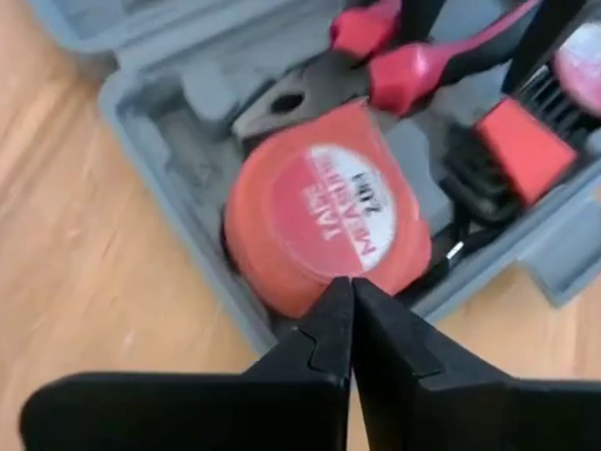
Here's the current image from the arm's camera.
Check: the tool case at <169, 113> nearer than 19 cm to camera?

yep

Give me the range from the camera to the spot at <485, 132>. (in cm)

It's 14.1 cm away.

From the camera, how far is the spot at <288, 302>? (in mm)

That's 112 mm.

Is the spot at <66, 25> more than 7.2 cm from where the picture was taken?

yep

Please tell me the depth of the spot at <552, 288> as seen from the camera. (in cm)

Somewhere near 13.1 cm.

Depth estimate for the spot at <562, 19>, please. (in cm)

About 12.2 cm from the camera.

